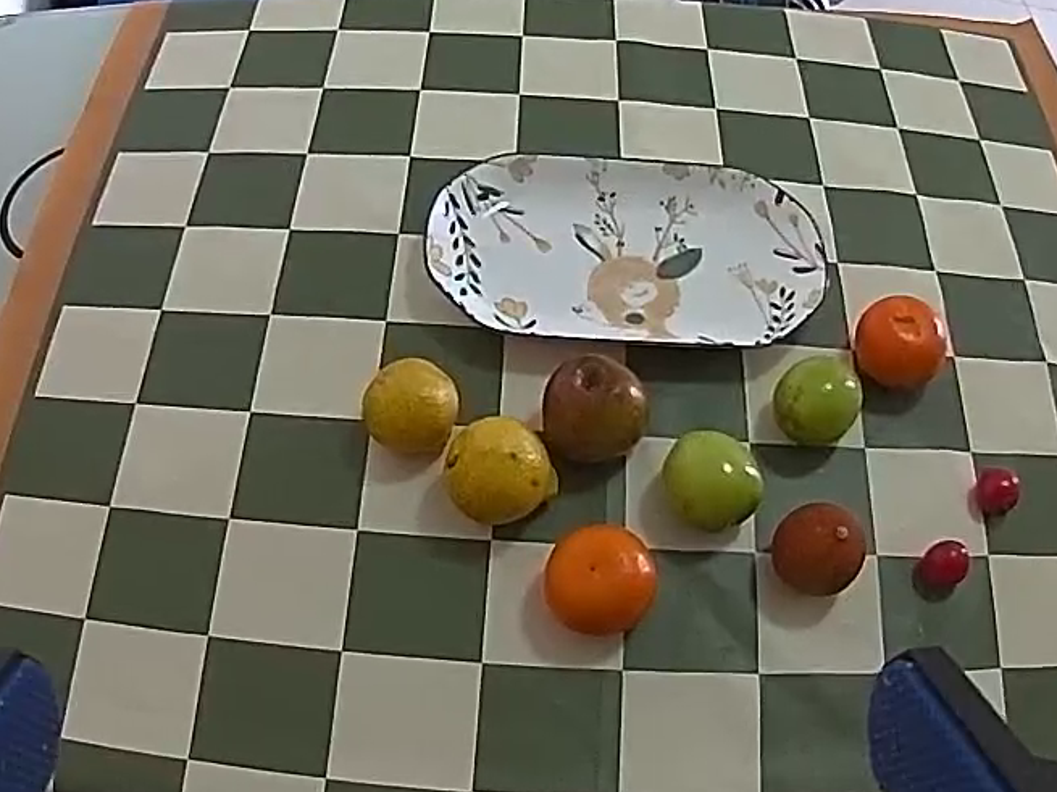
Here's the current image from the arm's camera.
Q1. So the gripper opens to 10 cm. Is the brownish fruit at pixel (596, 400) narrow enough for it?
A1. yes

Q2. The spot occupied by the brownish fruit at pixel (596, 400) is where the oval plate at pixel (570, 249) needs to end up; what move in the camera's left/right, up/down and forward/back directions gets it there? Give it in centimetres. Round it.
A2. right: 0 cm / down: 10 cm / back: 12 cm

